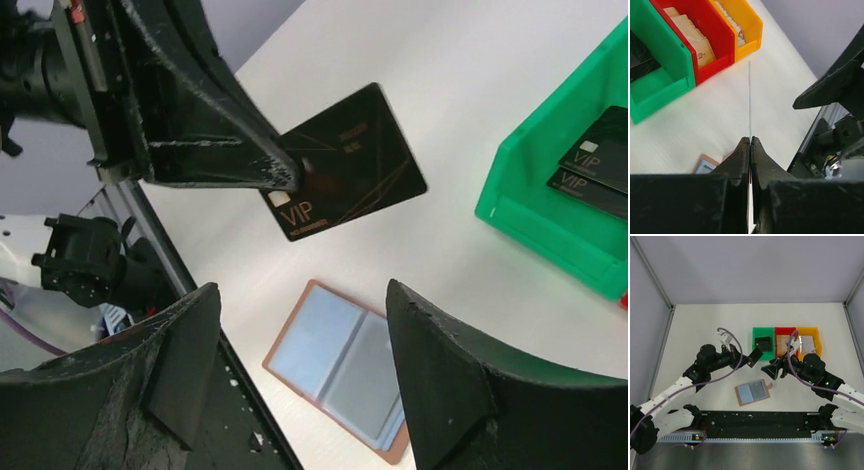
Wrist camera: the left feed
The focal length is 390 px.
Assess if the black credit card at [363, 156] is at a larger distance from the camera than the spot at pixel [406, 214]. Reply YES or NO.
NO

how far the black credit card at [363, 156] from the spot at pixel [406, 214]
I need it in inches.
9.1 in

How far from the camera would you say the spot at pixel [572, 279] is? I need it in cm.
30.1 cm

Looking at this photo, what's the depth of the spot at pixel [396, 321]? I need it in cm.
13.3 cm

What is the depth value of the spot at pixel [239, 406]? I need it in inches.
15.3 in

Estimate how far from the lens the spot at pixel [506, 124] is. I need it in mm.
387 mm

